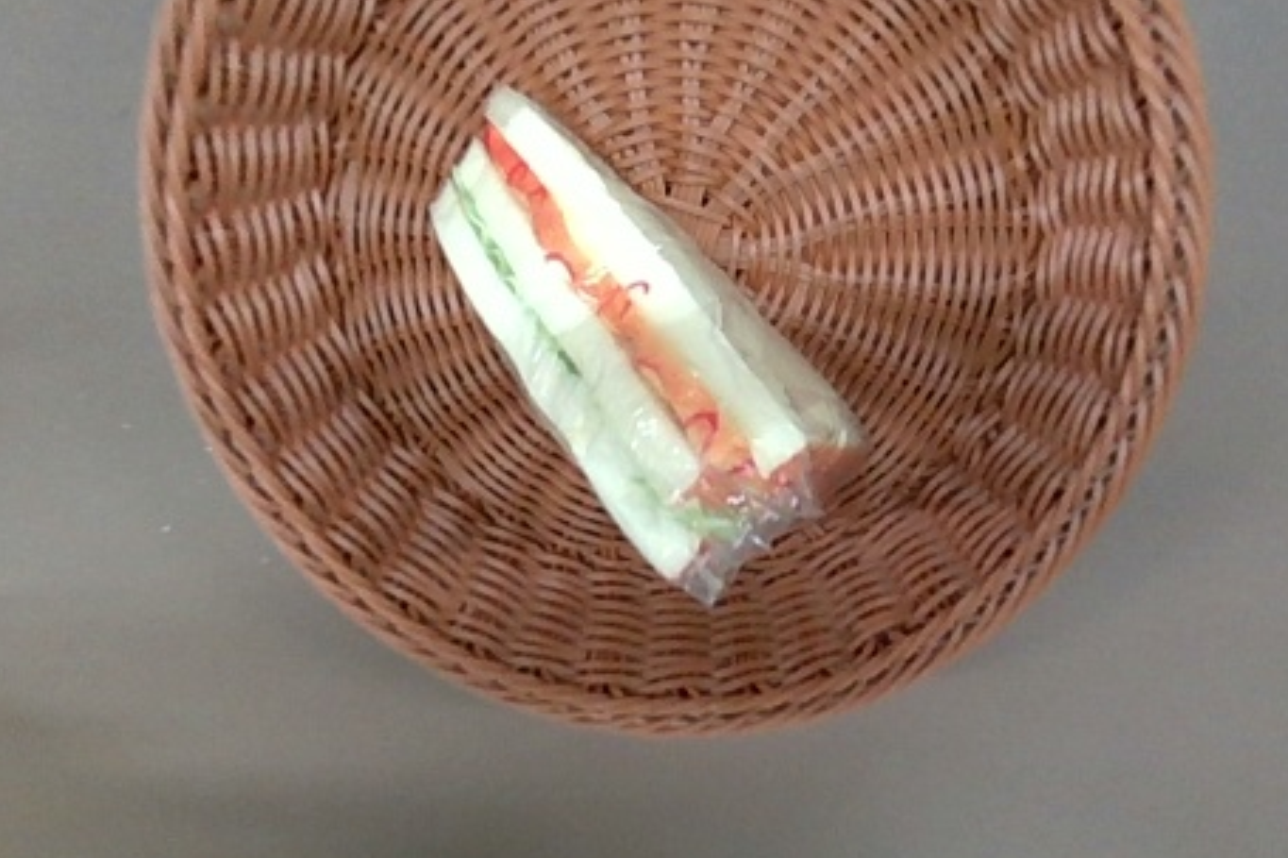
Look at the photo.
For my lab report, what is the width of the sandwich?
About 5.6 centimeters.
How far away from the viewer does the basket sit?
32.7 centimeters.
What's the depth to the sandwich?
Looks like 26.3 centimeters.
